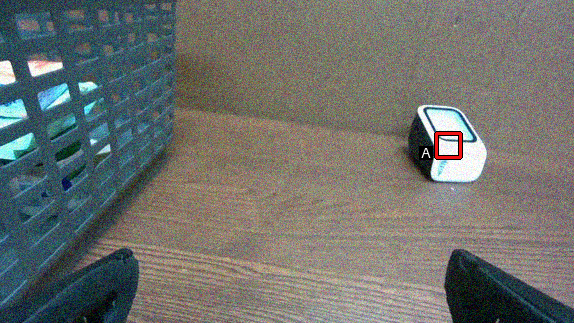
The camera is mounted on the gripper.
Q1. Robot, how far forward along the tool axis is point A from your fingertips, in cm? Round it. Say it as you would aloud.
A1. Thirty-five centimetres.

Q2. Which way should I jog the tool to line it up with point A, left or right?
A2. Right.

